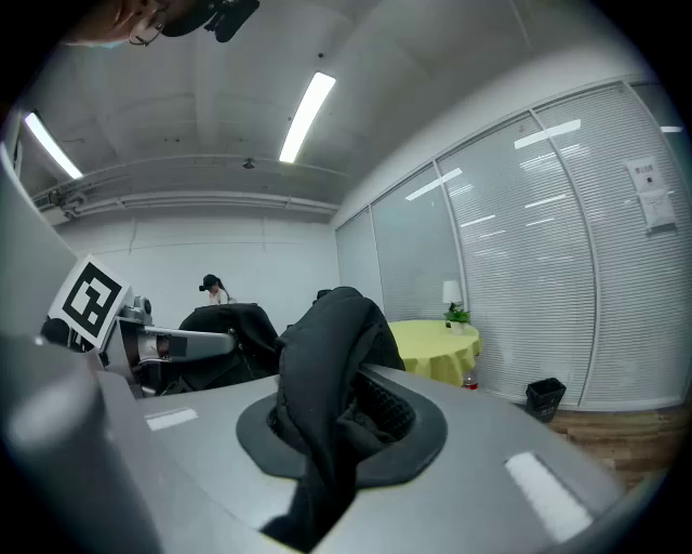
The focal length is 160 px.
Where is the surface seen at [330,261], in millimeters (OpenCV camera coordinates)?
(-331, -346, 3283)

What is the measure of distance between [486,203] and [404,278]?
1.15m

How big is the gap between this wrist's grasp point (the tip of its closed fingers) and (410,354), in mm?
892

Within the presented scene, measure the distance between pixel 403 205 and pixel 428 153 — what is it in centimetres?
67.3

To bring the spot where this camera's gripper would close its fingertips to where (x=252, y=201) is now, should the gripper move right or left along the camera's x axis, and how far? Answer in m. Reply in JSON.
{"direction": "left", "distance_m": 1.540}

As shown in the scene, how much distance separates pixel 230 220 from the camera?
2505 millimetres

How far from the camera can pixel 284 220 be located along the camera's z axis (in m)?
3.00

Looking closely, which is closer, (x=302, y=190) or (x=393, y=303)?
(x=393, y=303)

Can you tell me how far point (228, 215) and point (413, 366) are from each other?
3.44m

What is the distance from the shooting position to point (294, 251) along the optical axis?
9.867 ft

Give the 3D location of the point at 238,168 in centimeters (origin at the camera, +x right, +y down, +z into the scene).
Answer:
(-182.0, -185.4, 214.0)

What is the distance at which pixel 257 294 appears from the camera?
259.2 cm

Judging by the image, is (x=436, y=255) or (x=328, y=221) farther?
(x=328, y=221)

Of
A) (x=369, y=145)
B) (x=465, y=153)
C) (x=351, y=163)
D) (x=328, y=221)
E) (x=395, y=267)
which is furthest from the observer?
(x=328, y=221)

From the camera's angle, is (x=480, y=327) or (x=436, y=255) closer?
(x=480, y=327)

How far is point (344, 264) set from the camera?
3028mm

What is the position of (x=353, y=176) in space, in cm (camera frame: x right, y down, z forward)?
(11.3, -180.5, 262.9)

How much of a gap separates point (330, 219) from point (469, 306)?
9.873 feet

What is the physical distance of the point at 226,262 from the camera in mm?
2401

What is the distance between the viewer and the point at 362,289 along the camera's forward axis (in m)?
2.58

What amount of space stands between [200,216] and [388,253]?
326.3 cm

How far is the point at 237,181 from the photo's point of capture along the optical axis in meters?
2.37

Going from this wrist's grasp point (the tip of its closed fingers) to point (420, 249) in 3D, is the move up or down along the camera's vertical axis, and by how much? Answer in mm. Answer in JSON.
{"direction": "up", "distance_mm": 373}

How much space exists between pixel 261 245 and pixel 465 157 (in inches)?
124.69

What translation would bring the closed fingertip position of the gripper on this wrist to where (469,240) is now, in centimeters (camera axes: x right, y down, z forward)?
(111.3, -39.1, 113.8)

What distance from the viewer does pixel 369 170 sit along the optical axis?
227.9 cm

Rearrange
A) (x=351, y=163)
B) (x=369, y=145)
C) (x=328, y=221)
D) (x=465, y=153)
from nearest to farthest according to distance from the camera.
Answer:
(x=465, y=153) < (x=369, y=145) < (x=351, y=163) < (x=328, y=221)
